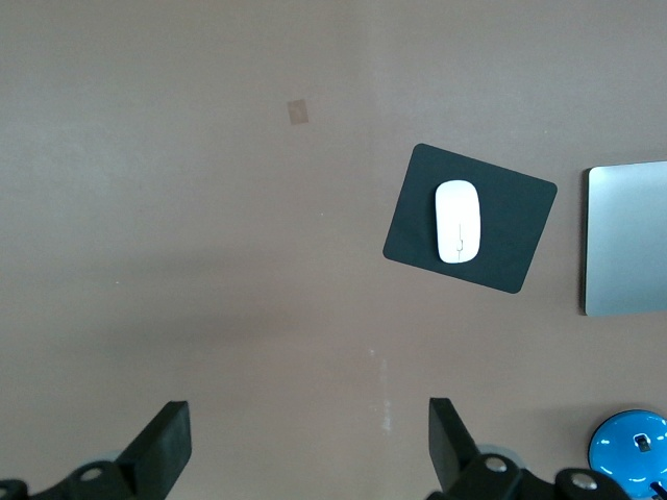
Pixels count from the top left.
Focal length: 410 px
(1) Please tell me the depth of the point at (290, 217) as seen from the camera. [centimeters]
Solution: 55.8 centimeters.
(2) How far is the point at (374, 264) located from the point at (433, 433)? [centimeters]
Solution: 43.1 centimeters.
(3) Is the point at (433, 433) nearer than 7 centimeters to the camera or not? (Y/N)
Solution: N.
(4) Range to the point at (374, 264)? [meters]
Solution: 0.570 meters.
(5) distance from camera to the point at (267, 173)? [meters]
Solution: 0.548 meters.
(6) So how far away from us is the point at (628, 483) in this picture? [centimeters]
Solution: 60.6 centimeters.
